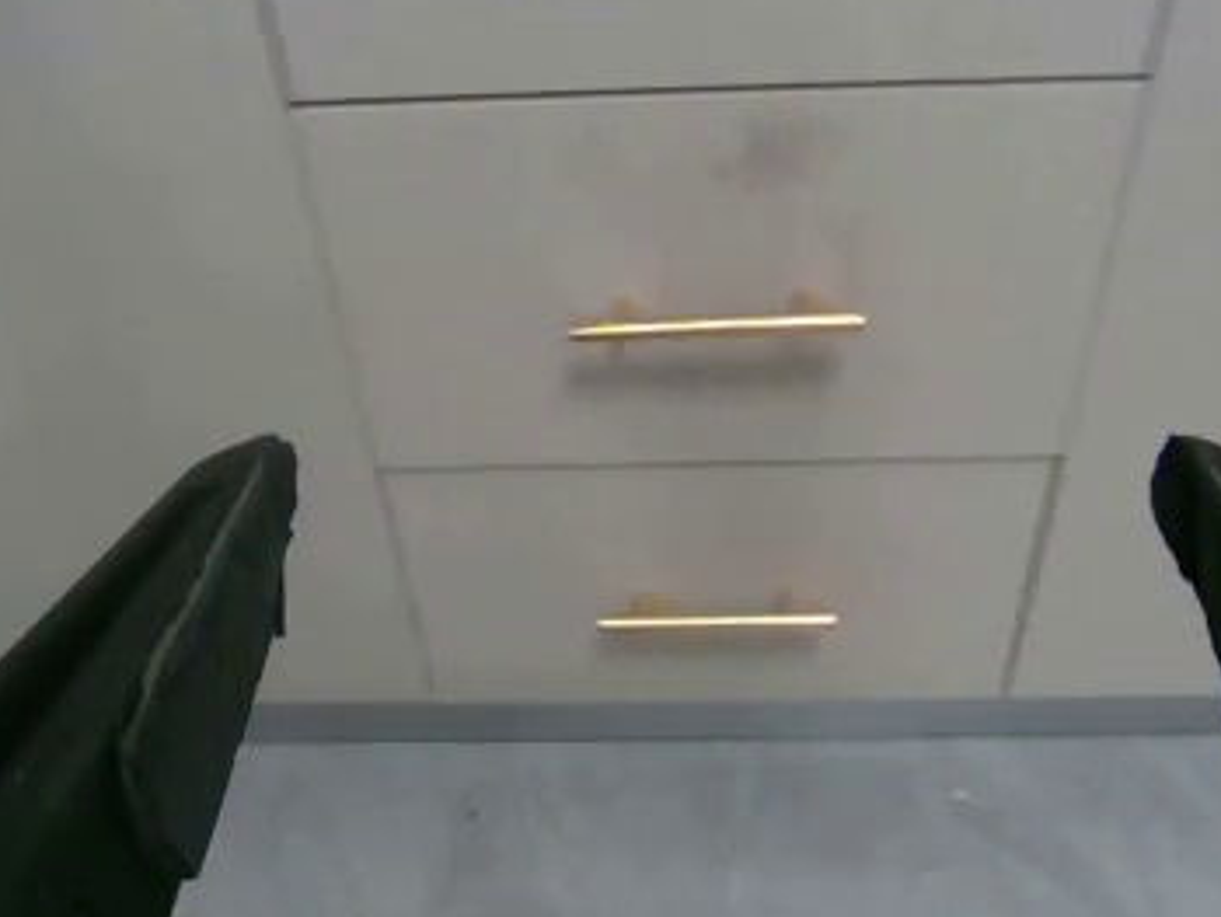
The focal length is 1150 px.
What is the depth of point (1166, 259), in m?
0.619
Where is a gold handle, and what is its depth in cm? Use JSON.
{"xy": [811, 319], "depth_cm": 63.1}
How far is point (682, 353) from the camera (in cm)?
66.1
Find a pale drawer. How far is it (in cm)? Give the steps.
Position in the image: (898, 542)
Endpoints: (413, 582), (1020, 582)
Size in pixels = 1020 - 413 = 607 px
True size ≈ 41.6 cm
Depth = focal length · true size / size in pixels = 1150 · 41.6 / 607 = 78.8 cm
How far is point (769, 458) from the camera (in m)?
0.712
